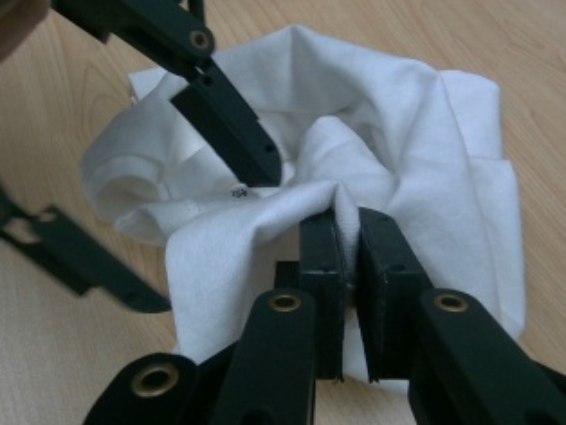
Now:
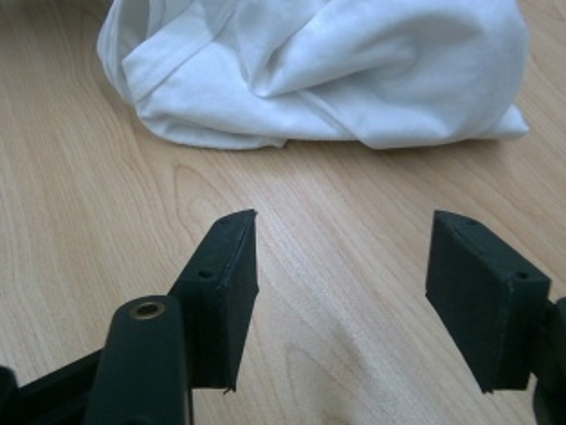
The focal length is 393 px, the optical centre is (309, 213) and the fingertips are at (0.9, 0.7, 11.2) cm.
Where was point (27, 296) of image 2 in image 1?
[9, 356]
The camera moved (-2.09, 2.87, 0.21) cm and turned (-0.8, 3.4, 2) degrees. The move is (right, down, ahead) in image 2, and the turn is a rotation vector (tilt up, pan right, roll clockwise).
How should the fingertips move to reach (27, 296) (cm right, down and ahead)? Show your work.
Same point in image 1: (9, 356)
Lens distortion: small
Without the rotation = (9, 356) rotated by (0.8, -3.4, -2) degrees = (-23, 368)
Shift in y = 368 − 296 = 72 px
Pixels from centre = 368 − 213 = 155 px
Depth = (focal length × move down − pixels from centre × move ahead) ÷ shift = (393 × 2.87 − 155 × 0.21) ÷ 72 = (1127.91 − 32.55) ÷ 72 = 1095.36 ÷ 72 = 15.2 cm
Right of the camera = (x − centre x) × depth ÷ focal length = (27 − 309) × 15.2 ÷ 393 = -10.9 cm
Down from the camera = (y − centre y) × depth ÷ focal length = (296 − 213) × 15.2 ÷ 393 = 3.2 cm
Offset = (right, down, depth) − fingertips = (-10.9, 3.2, 15.2) − (0.9, 0.7, 11.2) = (-11.8, 2.5, 4.0) cm
Between the fingers? no
